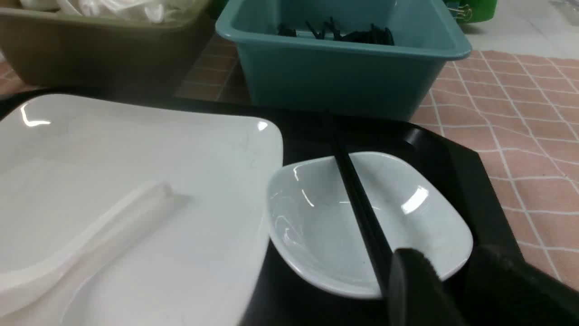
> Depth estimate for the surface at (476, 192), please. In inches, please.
12.7 inches.
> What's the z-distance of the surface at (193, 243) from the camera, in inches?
11.5 inches.
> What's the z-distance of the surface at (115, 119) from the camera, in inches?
15.4 inches.
